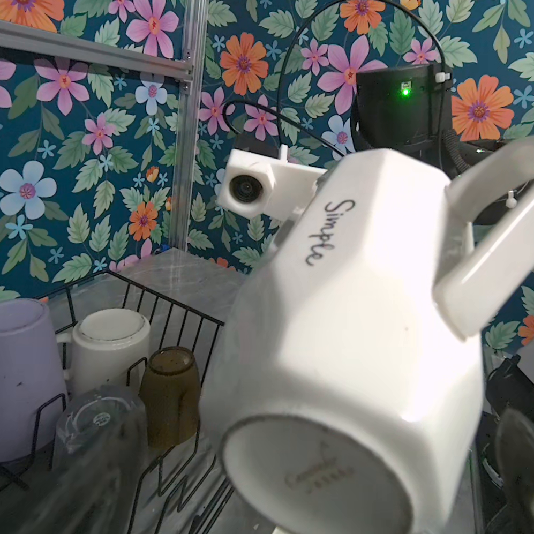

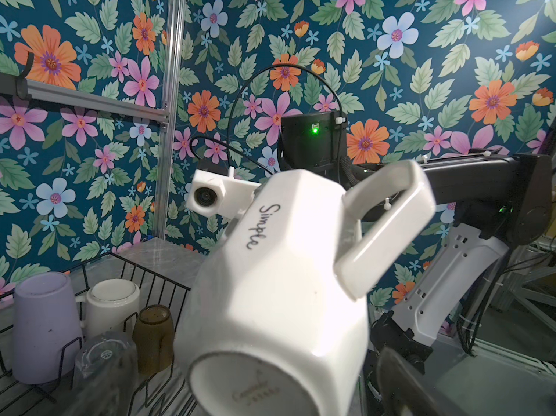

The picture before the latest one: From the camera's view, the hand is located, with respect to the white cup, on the right.
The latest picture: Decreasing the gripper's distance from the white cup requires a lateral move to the left.
